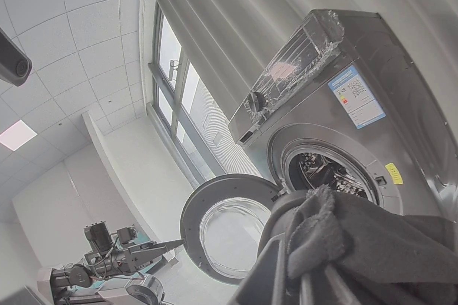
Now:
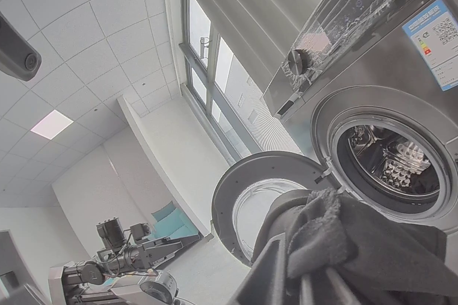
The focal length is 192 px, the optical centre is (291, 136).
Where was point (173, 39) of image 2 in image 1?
[143, 58]
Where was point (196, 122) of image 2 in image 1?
[160, 143]
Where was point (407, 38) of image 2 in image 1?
[331, 92]
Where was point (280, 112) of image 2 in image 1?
[242, 140]
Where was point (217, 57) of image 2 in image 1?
[185, 81]
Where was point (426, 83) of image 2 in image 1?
[346, 123]
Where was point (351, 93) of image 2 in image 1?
[295, 128]
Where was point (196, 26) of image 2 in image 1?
[167, 47]
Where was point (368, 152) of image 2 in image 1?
[320, 174]
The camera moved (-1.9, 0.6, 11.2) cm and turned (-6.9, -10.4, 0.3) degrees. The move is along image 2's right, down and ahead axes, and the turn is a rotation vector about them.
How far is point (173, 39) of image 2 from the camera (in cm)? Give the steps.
Same point in image 1: (143, 58)
Lens distortion: too large to triangulate
Depth ≈ 248.2 cm
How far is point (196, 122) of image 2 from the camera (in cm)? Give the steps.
Same point in image 1: (160, 143)
Lens distortion: too large to triangulate
Depth ≈ 380.2 cm
